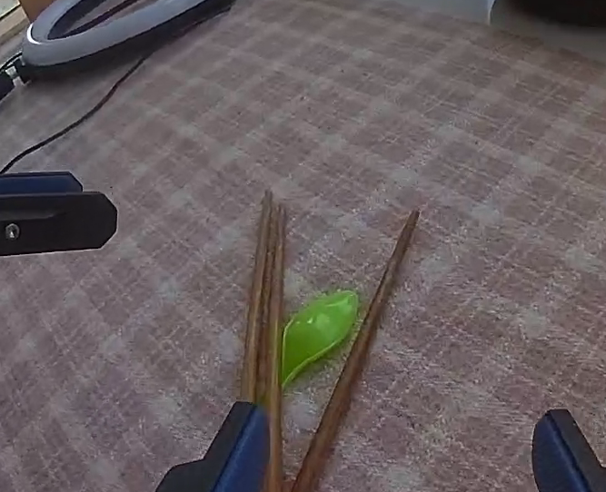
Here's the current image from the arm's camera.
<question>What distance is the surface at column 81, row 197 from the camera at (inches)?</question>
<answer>It's 6.9 in away.</answer>
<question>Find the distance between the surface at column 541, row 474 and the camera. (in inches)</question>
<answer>Depth: 3.8 in.</answer>
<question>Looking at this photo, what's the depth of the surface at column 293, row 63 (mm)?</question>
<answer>Looks like 372 mm.</answer>
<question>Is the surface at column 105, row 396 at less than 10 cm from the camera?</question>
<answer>no</answer>
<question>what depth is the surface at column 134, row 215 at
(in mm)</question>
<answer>About 315 mm.</answer>
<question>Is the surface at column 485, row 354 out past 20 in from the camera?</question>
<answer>no</answer>
